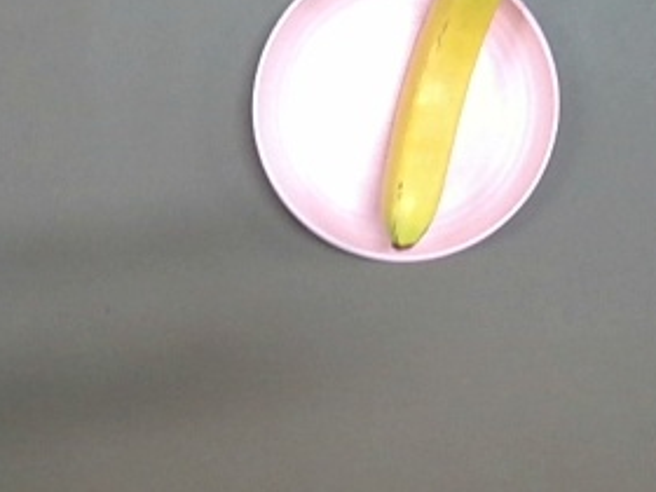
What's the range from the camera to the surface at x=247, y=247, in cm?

Somewhere near 61.4 cm.

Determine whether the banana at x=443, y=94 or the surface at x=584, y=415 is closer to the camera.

The banana at x=443, y=94 is the nearer one.

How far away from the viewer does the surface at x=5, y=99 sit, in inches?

Looks like 23.3 in.

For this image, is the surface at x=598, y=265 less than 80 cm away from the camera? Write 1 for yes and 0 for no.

1

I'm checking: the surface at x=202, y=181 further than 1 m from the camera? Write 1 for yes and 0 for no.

0

